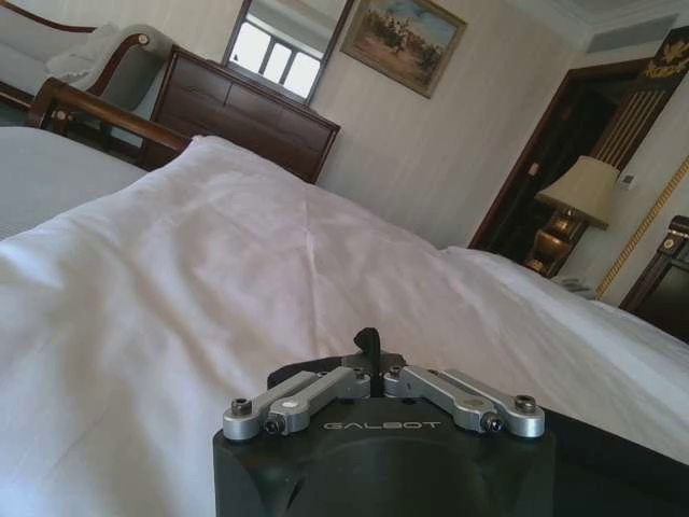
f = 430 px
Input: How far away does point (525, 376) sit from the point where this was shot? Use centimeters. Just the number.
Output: 64.8
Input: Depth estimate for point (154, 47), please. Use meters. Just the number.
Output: 2.425
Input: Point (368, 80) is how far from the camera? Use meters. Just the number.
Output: 3.284
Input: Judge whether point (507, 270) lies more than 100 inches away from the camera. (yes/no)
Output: no
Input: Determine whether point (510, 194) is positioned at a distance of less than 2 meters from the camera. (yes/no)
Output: no
